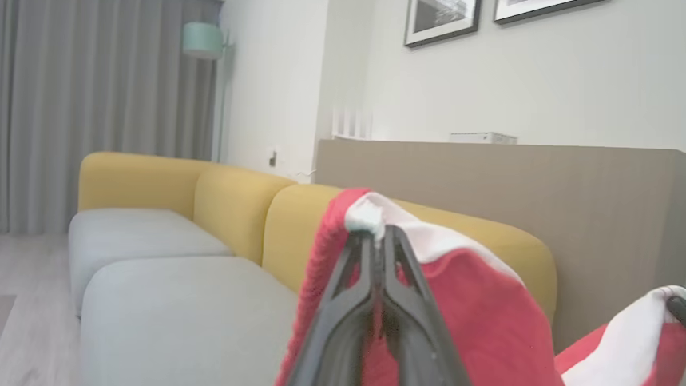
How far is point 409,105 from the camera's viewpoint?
187.4 centimetres

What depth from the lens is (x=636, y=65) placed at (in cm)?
105.4

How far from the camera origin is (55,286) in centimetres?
203.1

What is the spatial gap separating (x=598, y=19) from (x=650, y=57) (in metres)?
0.217

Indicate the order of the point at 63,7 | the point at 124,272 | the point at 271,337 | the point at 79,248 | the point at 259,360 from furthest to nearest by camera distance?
the point at 63,7 → the point at 79,248 → the point at 124,272 → the point at 271,337 → the point at 259,360

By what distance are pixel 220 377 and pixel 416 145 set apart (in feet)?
3.231

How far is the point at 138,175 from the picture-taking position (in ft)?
8.655

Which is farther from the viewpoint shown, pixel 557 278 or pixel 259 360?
pixel 557 278

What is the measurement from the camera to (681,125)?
0.947 metres

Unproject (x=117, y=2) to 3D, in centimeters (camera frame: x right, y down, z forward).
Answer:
(-178.7, -151.4, 324.1)

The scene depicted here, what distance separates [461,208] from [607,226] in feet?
1.429

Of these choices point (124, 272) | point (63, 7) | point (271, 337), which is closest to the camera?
point (271, 337)

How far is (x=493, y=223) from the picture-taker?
35.78 inches

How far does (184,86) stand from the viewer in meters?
3.555

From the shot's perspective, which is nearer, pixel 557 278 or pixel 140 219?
pixel 557 278

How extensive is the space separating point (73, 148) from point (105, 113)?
36.0cm

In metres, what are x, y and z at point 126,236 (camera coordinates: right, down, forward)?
(-0.918, 0.189, 1.719)

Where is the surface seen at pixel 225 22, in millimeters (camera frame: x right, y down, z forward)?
(-1038, -1516, 3598)

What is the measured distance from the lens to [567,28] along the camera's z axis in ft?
4.052

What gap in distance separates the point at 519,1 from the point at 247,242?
4.803 ft

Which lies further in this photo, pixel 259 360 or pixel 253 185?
pixel 253 185

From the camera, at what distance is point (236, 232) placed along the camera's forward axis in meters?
1.899

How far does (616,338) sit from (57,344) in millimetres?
1815
